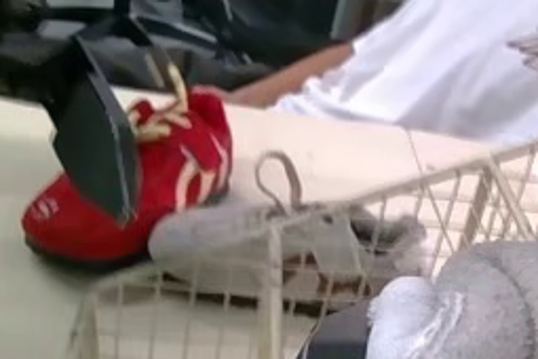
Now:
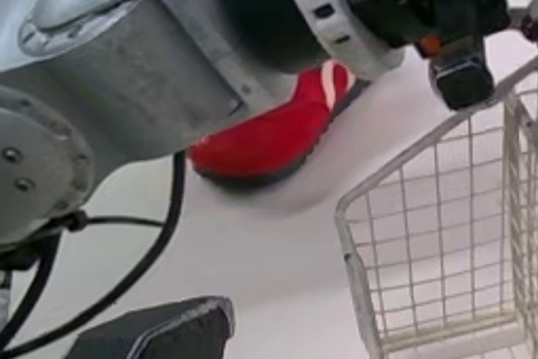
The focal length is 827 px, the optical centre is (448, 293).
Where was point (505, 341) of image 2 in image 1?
out of view
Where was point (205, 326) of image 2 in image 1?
on the gripper
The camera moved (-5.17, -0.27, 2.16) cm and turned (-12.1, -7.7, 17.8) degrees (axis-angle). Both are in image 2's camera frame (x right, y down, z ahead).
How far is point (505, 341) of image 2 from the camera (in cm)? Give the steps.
Same point in image 1: out of view, so can't triangulate
Estimated depth ≈ 37.0 cm
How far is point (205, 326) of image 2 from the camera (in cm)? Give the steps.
Same point in image 1: it moves with the camera, so can't triangulate
Estimated depth ≈ 9.5 cm
